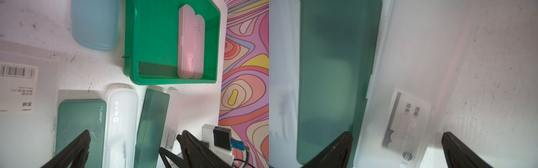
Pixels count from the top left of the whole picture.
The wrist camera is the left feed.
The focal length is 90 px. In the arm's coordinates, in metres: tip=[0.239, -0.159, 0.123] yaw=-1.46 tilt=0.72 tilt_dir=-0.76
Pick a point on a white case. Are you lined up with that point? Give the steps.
White case: at (120, 116)
Spot straight below the gripper: (107, 111)
Offset right in the image ≈ 0.029 m
Offset up in the image ≈ -0.016 m
Image right, in the arm's axes = (cos(yaw), sin(yaw)) = (cos(-1.46), sin(-1.46)) = (0.111, -0.994)
Image up, in the arm's axes = (-sin(yaw), cos(yaw)) = (0.994, 0.111)
Move = offset right × image right + offset up × image up = 0.029 × (0.111, -0.994) + (-0.016) × (0.994, 0.111) = (-0.013, -0.031) m
Target = tip + move = (0.239, -0.159) + (-0.013, -0.031) = (0.226, -0.190) m
Distance to move = √((-0.013)² + (-0.031)²) = 0.034 m
Lined up (within 0.02 m)? 0.034 ≥ 0.02, so no
